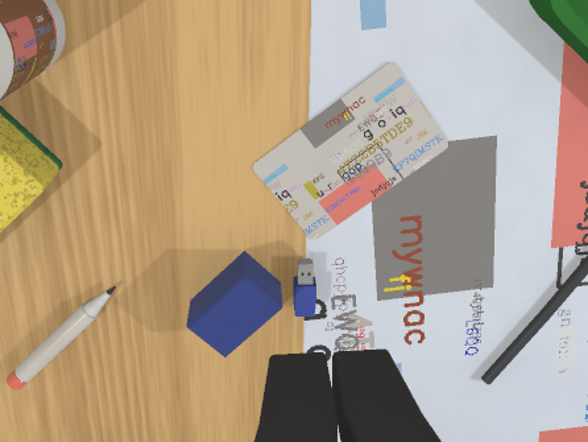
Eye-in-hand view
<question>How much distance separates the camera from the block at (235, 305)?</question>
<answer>about 32.7 cm</answer>
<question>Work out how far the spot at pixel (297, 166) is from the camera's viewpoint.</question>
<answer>about 33.0 cm</answer>
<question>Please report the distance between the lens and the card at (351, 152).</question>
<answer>about 32.8 cm</answer>
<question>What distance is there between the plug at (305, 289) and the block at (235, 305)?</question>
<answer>about 4.0 cm</answer>
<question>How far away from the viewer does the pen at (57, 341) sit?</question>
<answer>about 35.1 cm</answer>
